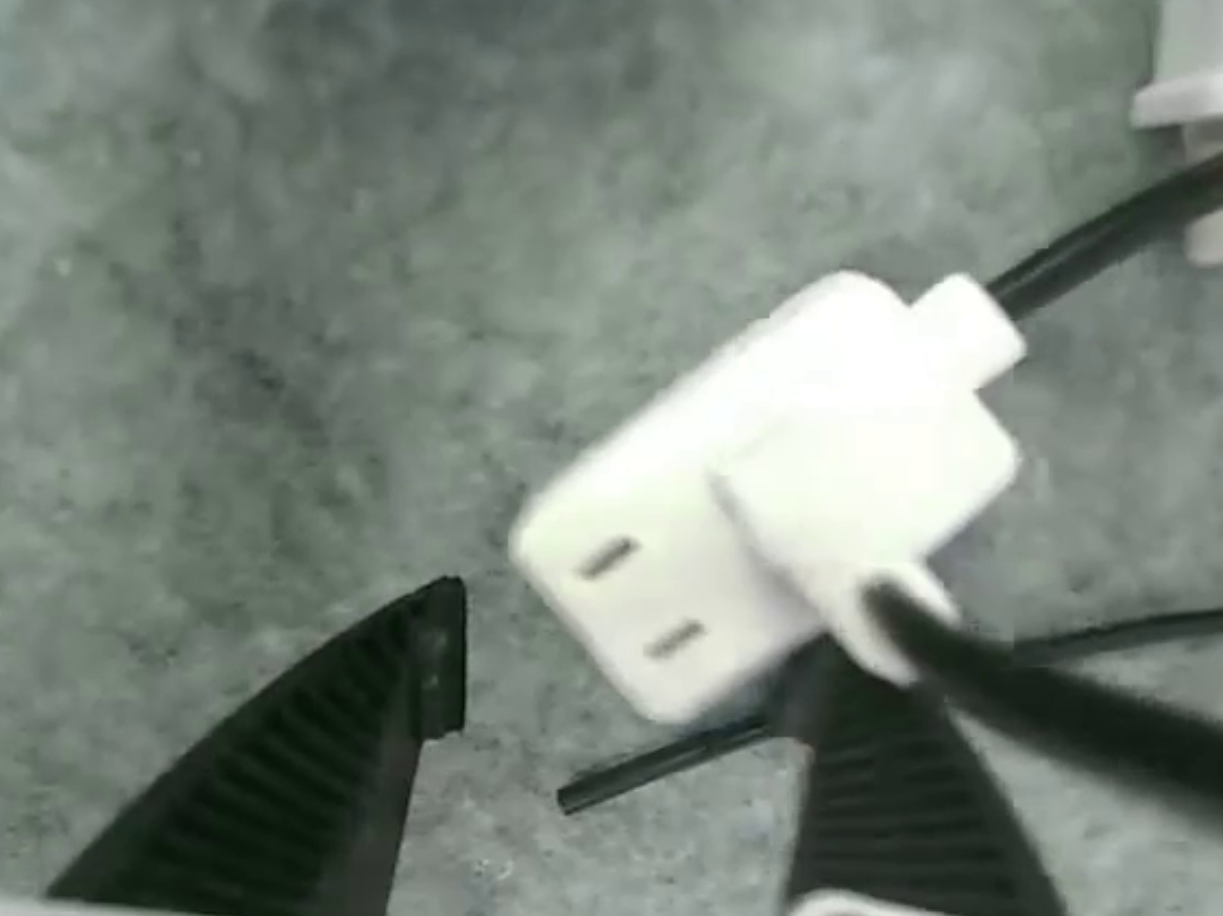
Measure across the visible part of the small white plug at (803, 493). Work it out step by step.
Actual span: about 5.5 cm
Endpoints: (593, 653), (1017, 331)
Span in the image = sqrt((1017 - 593)^2 + (653 - 331)^2) = 532 px
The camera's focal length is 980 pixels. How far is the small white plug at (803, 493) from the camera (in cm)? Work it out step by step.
Depth = focal length * actual span / span in the image = 980 * 5.5 / 532 = 10.1 cm
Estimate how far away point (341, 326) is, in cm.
11.9
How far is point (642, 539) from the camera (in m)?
0.106
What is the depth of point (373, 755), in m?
0.099
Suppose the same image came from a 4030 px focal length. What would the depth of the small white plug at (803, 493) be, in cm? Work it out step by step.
Depth = focal length * actual span / span in the image = 4030 * 5.5 / 532 = 41.7 cm
